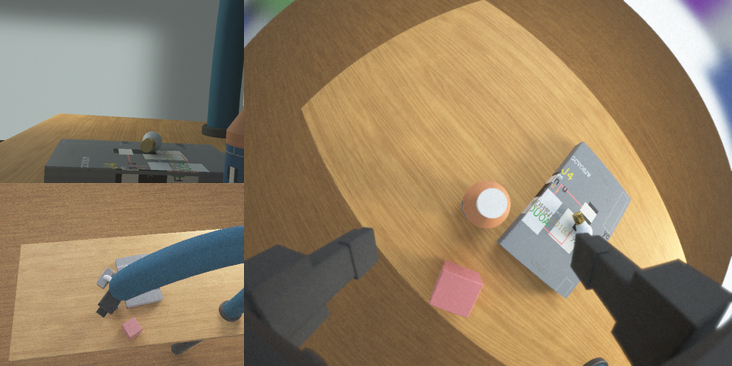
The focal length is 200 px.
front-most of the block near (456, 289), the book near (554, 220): the block
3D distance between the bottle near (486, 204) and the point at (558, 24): 2.334 m
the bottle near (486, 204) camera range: 0.201 m
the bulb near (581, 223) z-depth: 0.292 m
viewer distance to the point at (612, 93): 1.577 m
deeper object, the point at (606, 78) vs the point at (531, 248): the point at (606, 78)
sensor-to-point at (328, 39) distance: 1.232 m
